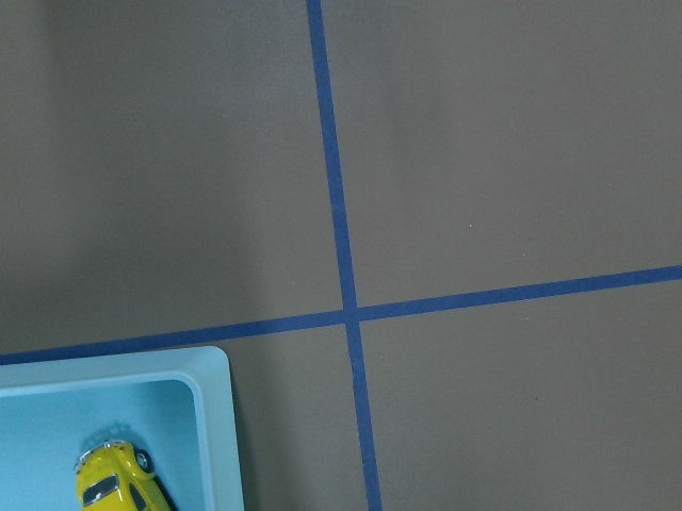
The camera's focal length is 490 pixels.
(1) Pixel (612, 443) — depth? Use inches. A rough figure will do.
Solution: 14 in
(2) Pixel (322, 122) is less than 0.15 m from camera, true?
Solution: No
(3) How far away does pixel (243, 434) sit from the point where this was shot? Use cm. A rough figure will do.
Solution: 36 cm
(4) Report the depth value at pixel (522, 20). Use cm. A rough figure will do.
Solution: 35 cm
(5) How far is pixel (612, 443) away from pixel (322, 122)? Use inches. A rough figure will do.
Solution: 13 in
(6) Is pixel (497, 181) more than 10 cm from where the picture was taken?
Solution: Yes
